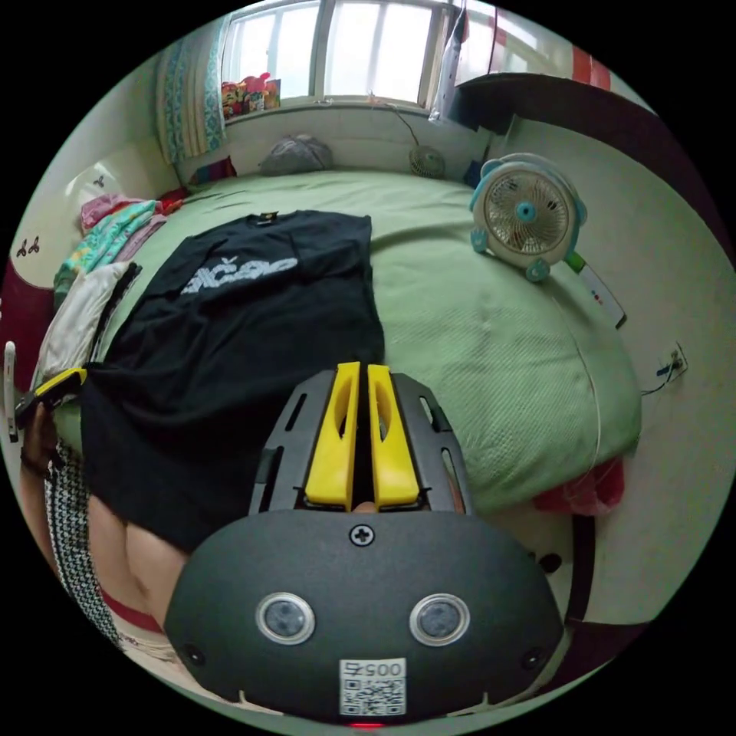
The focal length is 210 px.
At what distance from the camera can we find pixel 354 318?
0.290m

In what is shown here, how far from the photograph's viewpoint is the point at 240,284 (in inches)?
11.90

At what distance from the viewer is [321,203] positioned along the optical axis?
55.3 centimetres

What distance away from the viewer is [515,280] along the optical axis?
1.285ft

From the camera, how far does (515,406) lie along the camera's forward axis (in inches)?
10.00

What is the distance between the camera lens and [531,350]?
30.4 cm

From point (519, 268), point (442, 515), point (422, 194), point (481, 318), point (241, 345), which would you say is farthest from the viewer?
point (422, 194)

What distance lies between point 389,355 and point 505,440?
7.42 inches

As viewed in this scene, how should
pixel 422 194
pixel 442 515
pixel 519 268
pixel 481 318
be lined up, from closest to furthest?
pixel 442 515 < pixel 481 318 < pixel 519 268 < pixel 422 194

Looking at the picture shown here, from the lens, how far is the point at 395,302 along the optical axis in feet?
1.023

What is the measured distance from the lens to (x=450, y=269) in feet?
1.207

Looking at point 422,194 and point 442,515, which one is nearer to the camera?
point 442,515

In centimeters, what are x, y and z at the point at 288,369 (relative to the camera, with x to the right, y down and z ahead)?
(-10.2, 0.0, 25.5)

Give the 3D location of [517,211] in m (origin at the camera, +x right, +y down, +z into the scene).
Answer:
(0.331, -0.355, 0.327)

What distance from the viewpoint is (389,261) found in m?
0.362

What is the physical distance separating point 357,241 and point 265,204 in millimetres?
513

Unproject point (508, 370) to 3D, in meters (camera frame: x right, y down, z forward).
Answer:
(0.210, 0.001, 0.283)

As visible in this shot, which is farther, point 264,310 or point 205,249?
point 205,249

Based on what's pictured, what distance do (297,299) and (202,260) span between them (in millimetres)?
296

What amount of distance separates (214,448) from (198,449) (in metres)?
0.023

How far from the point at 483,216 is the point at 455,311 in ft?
1.068

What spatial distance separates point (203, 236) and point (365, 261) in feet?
1.613

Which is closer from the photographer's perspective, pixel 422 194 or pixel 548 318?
pixel 548 318
